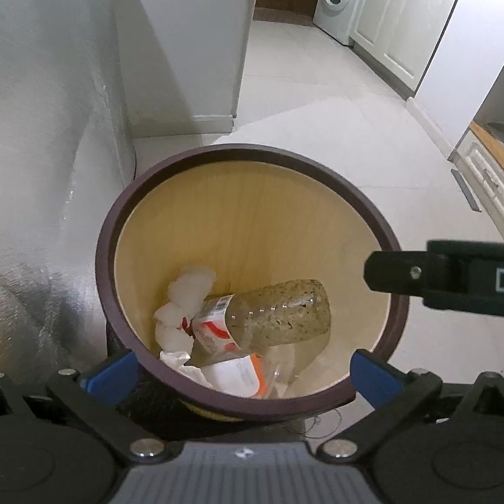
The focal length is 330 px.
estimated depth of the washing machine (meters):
1.726
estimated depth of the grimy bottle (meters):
0.351
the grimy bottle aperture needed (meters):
0.068
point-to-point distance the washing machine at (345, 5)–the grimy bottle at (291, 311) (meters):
2.583
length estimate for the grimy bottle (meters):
0.162
